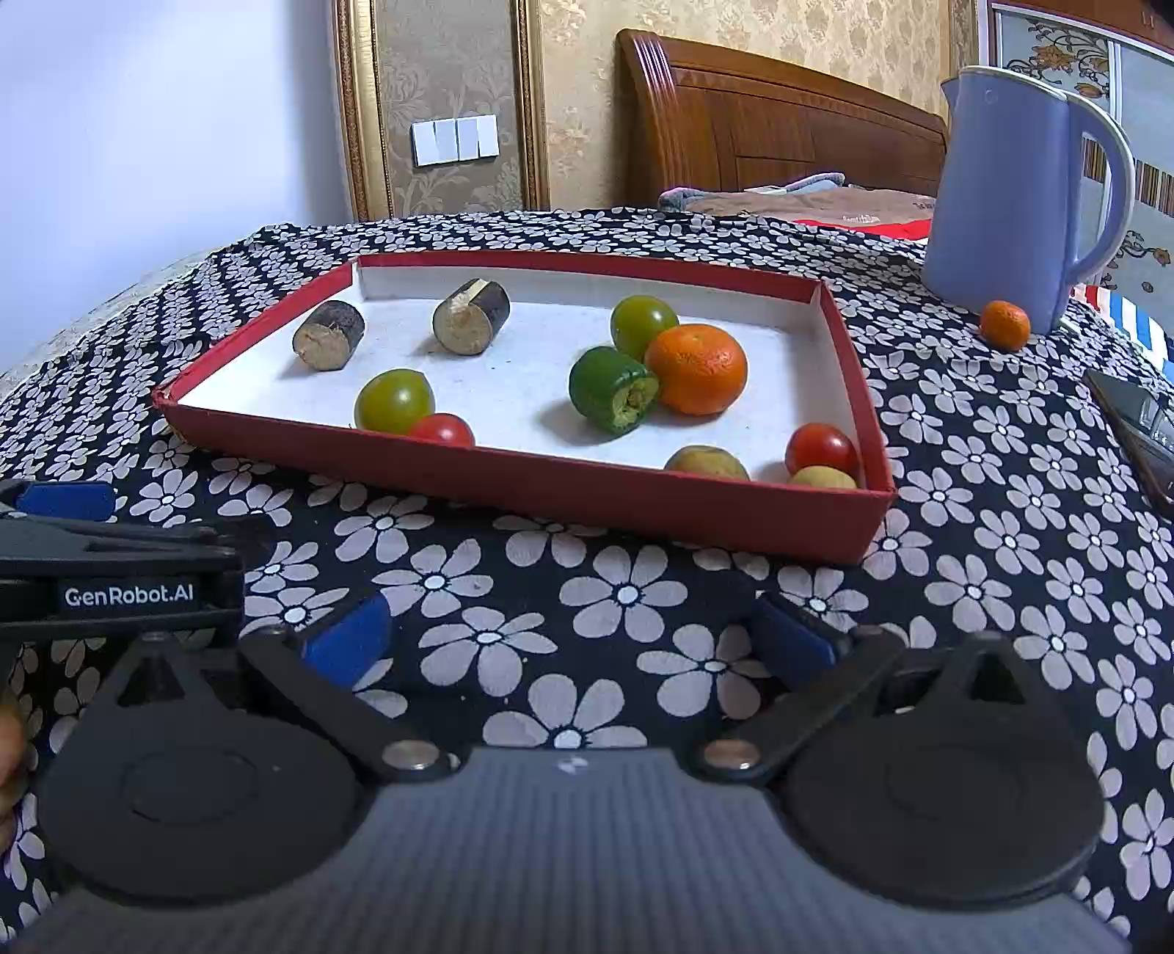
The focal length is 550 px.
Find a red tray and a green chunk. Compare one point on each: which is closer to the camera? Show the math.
Red tray: pixel (558, 492), depth ≈ 17.7 cm
Green chunk: pixel (613, 390), depth ≈ 21.1 cm
Depths: 17.7 < 21.1
Closer to the camera: red tray
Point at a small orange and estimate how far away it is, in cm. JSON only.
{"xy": [1006, 325], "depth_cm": 30.1}
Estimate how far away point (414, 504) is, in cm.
20.2
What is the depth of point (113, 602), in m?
0.102
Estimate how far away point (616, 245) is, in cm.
47.7
